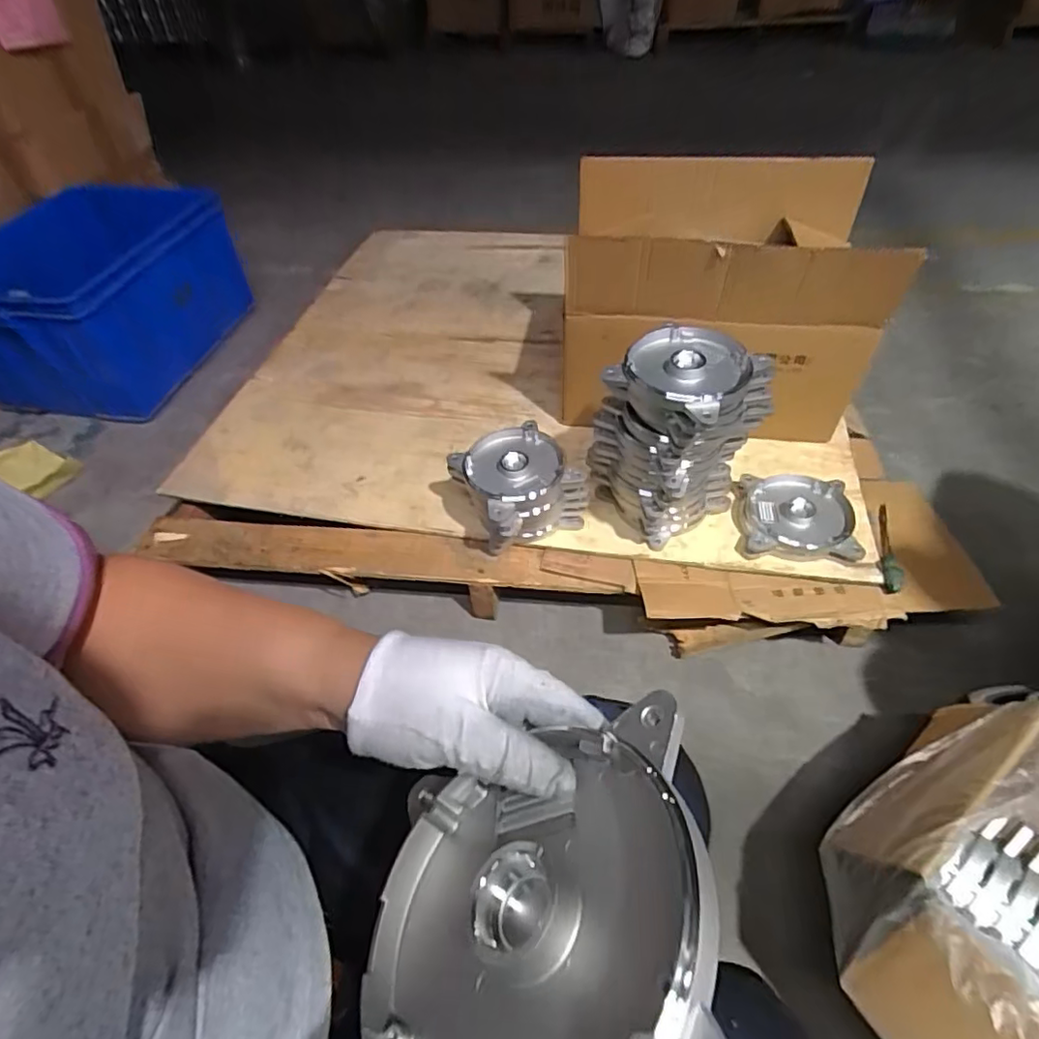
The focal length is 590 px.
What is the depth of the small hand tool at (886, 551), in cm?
77.7
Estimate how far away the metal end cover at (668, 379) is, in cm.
66.2
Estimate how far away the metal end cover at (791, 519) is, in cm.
80.3
